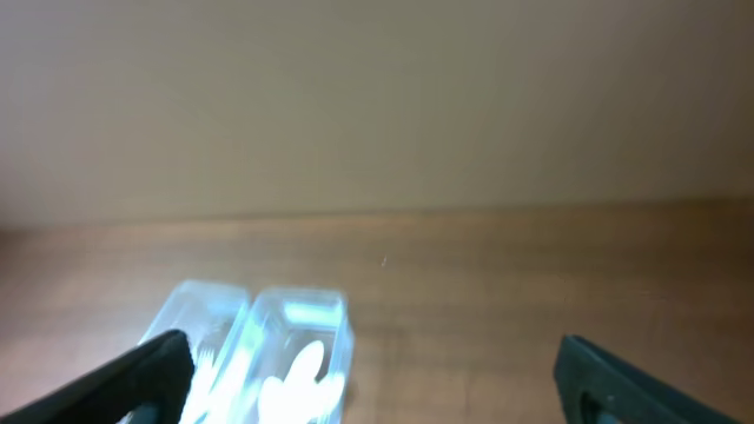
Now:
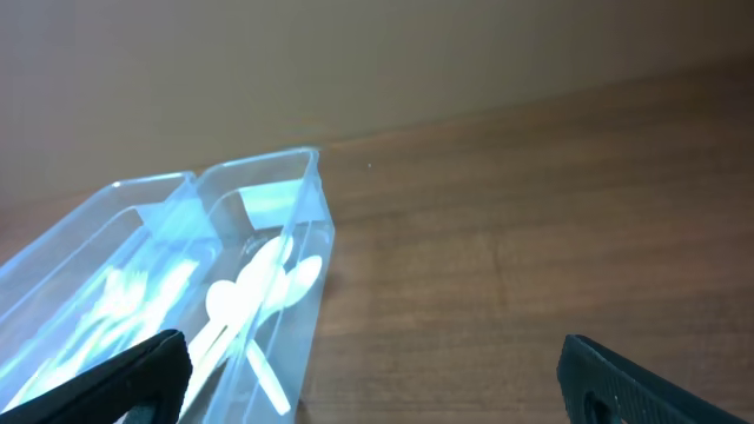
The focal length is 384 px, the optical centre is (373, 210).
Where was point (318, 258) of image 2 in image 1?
[342, 375]
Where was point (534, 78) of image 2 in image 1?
[532, 190]
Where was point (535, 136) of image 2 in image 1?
[521, 258]
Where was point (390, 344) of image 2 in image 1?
out of view
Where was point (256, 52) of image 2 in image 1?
[291, 151]
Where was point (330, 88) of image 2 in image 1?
[354, 180]
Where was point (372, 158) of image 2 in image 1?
[386, 250]
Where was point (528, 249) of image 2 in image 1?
[491, 394]
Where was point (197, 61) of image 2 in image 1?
[238, 152]
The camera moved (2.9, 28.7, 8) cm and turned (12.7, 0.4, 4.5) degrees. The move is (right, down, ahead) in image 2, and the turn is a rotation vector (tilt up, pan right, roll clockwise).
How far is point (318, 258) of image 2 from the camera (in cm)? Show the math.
Same point in image 1: (342, 375)
Lens distortion: small
Without the rotation = (342, 375) rotated by (-12.7, -0.4, -4.5) degrees = (353, 491)
Parallax in y = 491 - 258 = 233 px
Pixels from centre = 491 - 210 = 281 px
Depth = (focal length * move down - pixels from centre * move ahead) / parallax = (384 * 28.7 - 281 * 8) / 233 = (11020.8 - 2248) / 233 = 8772.8 / 233 = 37.7 cm
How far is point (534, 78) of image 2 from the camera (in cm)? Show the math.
Same point in image 1: (532, 190)
Lens distortion: small
Without the rotation = (532, 190) rotated by (-12.7, -0.4, -4.5) degrees = (532, 263)
Parallax in y = 263 - 78 = 185 px
Pixels from centre = 263 - 210 = 53 px
Depth = (focal length * move down - pixels from centre * move ahead) / parallax = (384 * 28.7 - 53 * 8) / 185 = (11020.8 - 424) / 185 = 10596.8 / 185 = 57.3 cm
